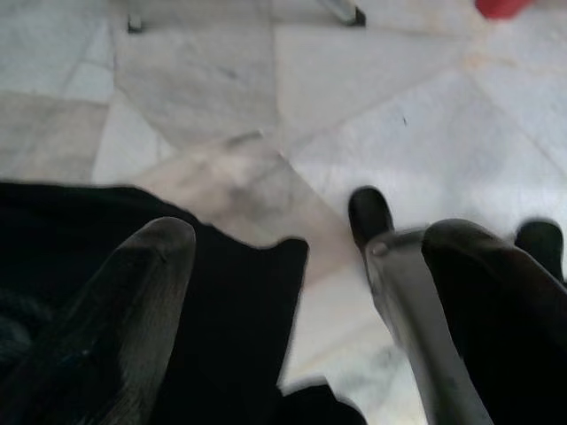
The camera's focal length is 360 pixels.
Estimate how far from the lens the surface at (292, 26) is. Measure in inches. about 25 in
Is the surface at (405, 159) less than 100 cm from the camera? yes
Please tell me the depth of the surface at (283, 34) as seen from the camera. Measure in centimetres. about 64 cm
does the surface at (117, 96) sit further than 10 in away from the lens yes
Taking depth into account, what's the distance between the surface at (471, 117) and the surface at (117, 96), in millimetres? about 638 mm
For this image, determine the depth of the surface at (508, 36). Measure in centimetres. about 59 cm
